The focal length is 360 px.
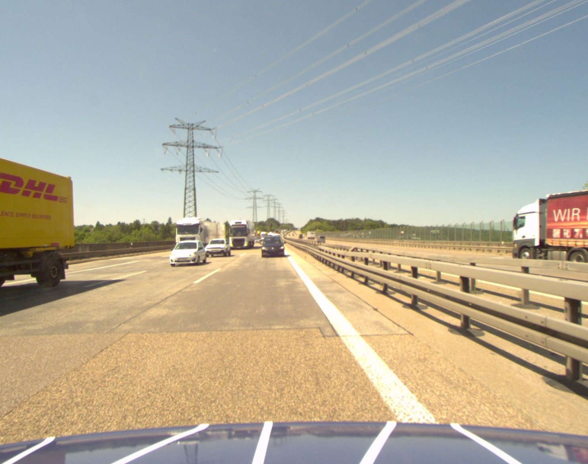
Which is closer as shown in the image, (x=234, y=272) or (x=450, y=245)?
(x=234, y=272)

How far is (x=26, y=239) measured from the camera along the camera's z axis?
35.1 feet

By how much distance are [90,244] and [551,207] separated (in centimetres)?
3364

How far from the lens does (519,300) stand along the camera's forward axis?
4385 millimetres

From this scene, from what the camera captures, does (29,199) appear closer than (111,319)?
No

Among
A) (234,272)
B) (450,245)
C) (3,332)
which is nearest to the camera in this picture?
(3,332)

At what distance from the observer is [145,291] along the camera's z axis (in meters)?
11.3

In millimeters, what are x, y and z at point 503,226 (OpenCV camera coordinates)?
(22254, -489, 40894)

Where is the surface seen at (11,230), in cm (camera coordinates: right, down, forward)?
(-833, -4, 1010)

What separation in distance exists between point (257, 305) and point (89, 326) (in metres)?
3.69

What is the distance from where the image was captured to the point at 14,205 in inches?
404

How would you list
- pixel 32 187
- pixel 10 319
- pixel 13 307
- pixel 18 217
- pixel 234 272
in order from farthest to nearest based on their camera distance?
pixel 234 272
pixel 32 187
pixel 18 217
pixel 13 307
pixel 10 319

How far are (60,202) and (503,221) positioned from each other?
41820mm

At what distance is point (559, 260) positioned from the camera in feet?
68.5

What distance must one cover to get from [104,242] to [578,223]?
35510mm

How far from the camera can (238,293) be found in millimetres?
10760

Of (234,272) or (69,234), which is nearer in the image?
(69,234)

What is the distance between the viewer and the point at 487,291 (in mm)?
4983

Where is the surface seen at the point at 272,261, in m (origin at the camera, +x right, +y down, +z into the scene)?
(-1.52, 1.90, 23.00)

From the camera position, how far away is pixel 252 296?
10.1 meters

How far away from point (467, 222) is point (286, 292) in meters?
44.3

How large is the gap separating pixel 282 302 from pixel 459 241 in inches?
1824

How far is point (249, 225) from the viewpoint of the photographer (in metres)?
50.2
